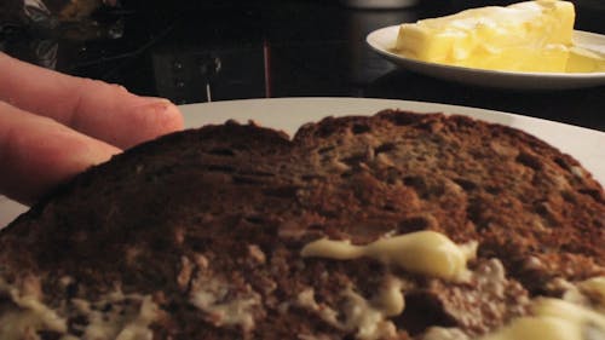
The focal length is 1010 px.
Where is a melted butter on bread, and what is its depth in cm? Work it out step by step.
Pixel: (405, 253)
Edge pixels: (304, 247), (473, 258)
Size in the image = sqrt((473 - 304)^2 + (258 - 247)^2) = 169 px
True size ≈ 3.0 cm
Depth = focal length * true size / size in the image = 1010 * 3.0 / 169 = 17.9 cm
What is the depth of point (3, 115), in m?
0.194
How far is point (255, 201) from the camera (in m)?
0.195
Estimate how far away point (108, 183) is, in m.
0.201
